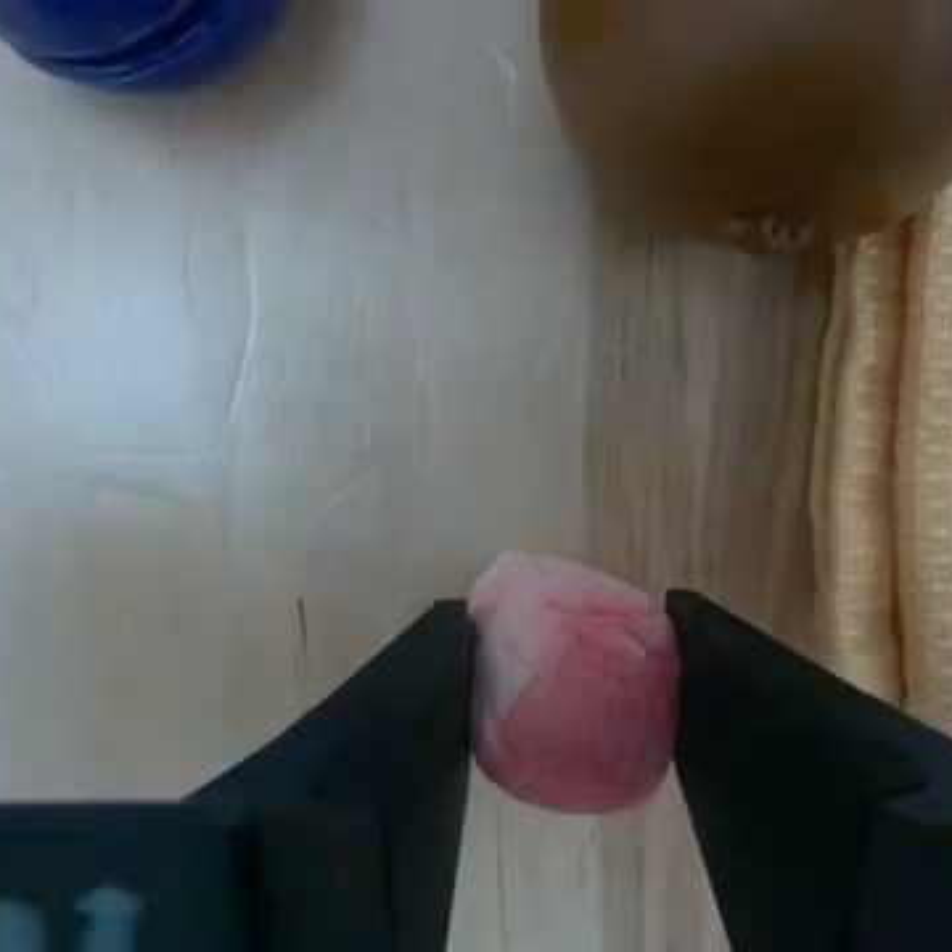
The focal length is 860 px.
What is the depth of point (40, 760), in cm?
11.3
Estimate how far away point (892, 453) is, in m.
0.108
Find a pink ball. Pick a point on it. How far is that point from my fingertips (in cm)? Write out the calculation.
Where the fingertips would meet: at (564, 635), depth ≈ 11.0 cm
Pink ball: at (577, 662), depth ≈ 9.1 cm
Ahead = object depth - fingertip depth = 9.1 - 11.0 = -1.9 cm
Right of the fingertips ≈ 0.0 cm
Down from the fingertips ≈ 0.0 cm
Total distance = √(ahead² + right² + down²) = √((-1.9)² + 0.0² + 0.0²) = 1.9 cm
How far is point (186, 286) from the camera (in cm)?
11.0
